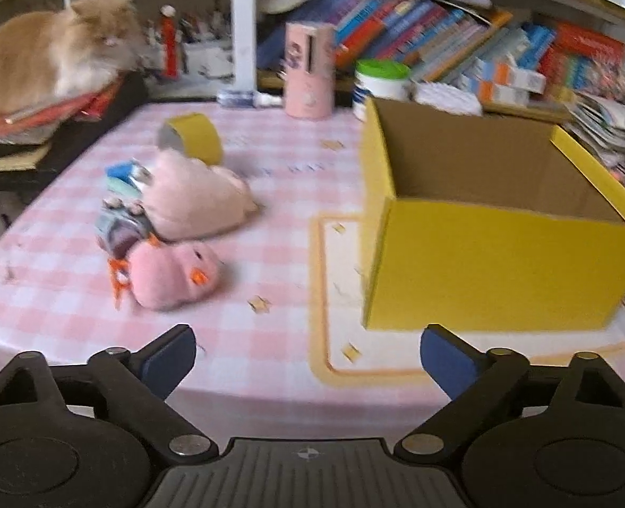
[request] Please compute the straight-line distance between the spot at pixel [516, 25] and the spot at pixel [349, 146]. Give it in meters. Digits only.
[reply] 0.519
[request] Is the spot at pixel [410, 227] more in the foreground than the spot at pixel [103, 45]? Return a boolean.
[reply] true
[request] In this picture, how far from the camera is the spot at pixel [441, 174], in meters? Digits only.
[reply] 0.441
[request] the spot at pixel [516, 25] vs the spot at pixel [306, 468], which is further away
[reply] spot at pixel [516, 25]
